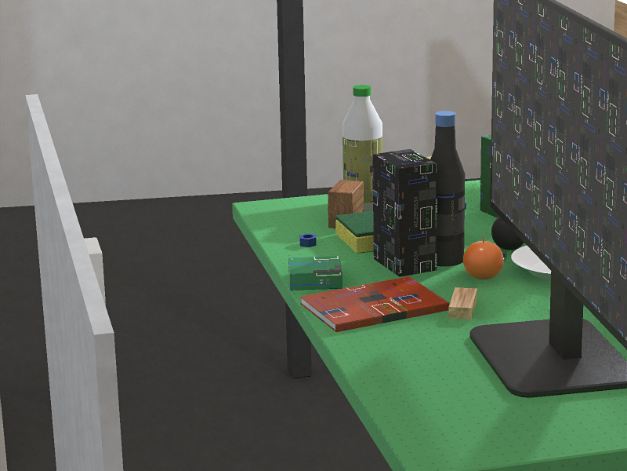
- camera-to-monitor at pixel (560, 193) distance: 189 cm
- estimated depth of the spot at (170, 158): 581 cm
- farther of the spot at (534, 88) and the bottle at pixel (449, 192): the bottle at pixel (449, 192)
- the spot at (313, 10) z-depth: 571 cm
- the spot at (26, 130) behind the block at pixel (462, 303) (depth): 356 cm
- larger camera distance the spot at (411, 194) or the spot at (624, 450): the spot at (411, 194)
- depth reading for the spot at (579, 269): 184 cm
- point-to-point distance the monitor at pixel (560, 193)–the spot at (26, 130): 406 cm
